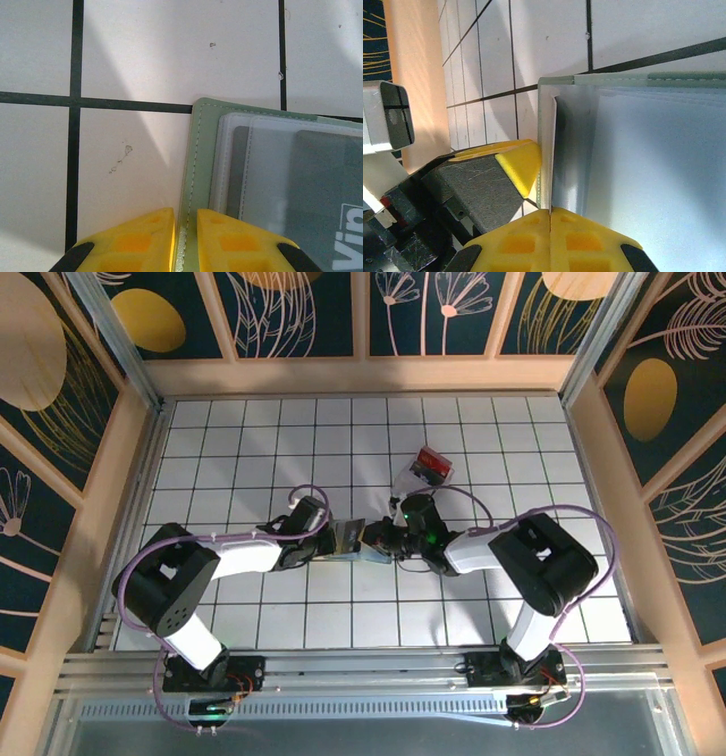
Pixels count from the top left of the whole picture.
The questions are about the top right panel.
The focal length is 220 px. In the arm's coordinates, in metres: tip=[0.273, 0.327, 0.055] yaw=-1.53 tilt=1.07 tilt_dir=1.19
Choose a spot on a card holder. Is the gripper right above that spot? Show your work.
Card holder: at (546, 124)
Going straight down, the gripper lands at: (614, 201)
Gap right in the image ≈ -0.062 m
Gap up in the image ≈ 0.038 m
Image right, in the arm's axes = (cos(yaw), sin(yaw)) = (cos(-1.53), sin(-1.53)) = (0.041, -0.999)
Image up, in the arm's axes = (-sin(yaw), cos(yaw)) = (0.999, 0.041)
Move = gap right × image right + gap up × image up = -0.062 × (0.041, -0.999) + 0.038 × (0.999, 0.041) = (0.035, 0.063) m
Target = tip + move = (0.273, 0.327) + (0.035, 0.063) = (0.308, 0.390) m
Length of the move = √(0.035² + 0.063²) = 0.072 m
Lined up (within 0.02 m)? 0.072 ≥ 0.02, so no
